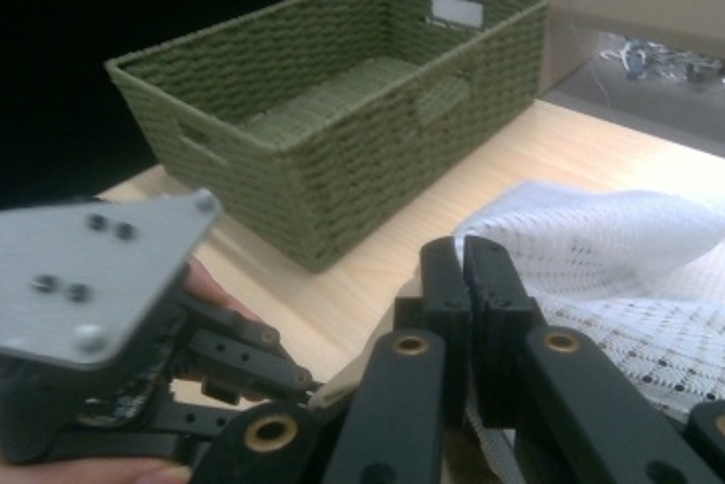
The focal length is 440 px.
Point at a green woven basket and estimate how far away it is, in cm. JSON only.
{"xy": [311, 107], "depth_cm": 55.7}
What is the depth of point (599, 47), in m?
1.982
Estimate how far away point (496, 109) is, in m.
0.483
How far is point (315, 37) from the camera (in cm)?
55.6
